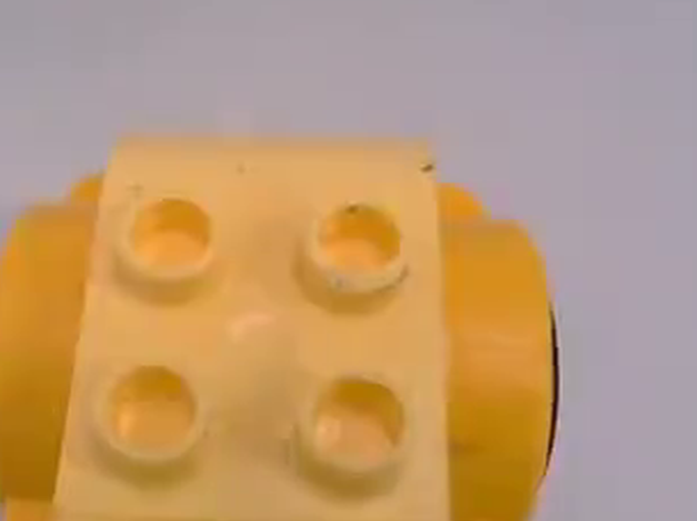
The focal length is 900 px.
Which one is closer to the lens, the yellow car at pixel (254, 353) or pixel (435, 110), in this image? Should be the yellow car at pixel (254, 353).
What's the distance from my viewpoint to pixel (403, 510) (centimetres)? 7.2 cm or so.
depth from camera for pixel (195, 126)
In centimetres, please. Looks like 13.4 cm.
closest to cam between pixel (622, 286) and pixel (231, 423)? Pixel (231, 423) is closest.
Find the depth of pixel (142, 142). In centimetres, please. It's roughly 8.6 cm from the lens.
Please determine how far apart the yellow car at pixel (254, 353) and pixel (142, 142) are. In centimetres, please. ~2.5 cm
